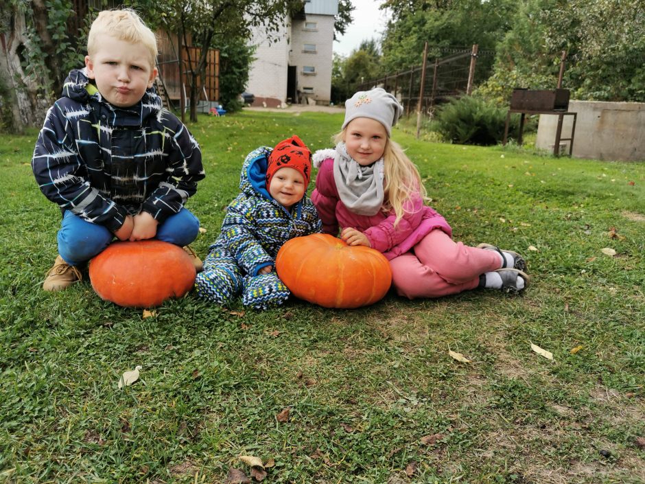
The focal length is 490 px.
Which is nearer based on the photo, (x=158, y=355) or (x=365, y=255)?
(x=158, y=355)

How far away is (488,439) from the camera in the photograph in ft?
6.44

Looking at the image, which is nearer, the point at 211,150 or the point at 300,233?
the point at 300,233

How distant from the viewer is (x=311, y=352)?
8.39ft

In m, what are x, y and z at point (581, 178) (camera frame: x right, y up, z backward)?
(3.96, 0.98, -7.50)

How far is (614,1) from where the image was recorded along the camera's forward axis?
41.7 ft

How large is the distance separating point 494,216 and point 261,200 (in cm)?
295

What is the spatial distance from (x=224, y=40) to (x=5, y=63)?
9600mm

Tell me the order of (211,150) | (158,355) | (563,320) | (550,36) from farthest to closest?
(550,36), (211,150), (563,320), (158,355)

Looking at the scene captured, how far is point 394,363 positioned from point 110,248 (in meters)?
1.75

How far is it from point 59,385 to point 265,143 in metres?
8.44

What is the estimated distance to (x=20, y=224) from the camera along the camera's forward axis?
169 inches

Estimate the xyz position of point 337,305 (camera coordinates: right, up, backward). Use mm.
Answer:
(94, -384, -2979)

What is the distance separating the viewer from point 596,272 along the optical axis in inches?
147

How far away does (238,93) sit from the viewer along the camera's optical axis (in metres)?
21.6

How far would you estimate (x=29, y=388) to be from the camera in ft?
6.89

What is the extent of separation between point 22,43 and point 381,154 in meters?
8.61

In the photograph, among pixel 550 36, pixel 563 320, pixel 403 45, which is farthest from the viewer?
pixel 403 45

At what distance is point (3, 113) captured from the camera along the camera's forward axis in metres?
9.14

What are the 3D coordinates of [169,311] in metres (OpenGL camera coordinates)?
(-0.88, -0.40, -2.83)

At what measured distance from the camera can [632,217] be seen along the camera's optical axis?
537cm

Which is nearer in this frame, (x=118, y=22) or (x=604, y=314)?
(x=118, y=22)

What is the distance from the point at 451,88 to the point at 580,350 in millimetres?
16470
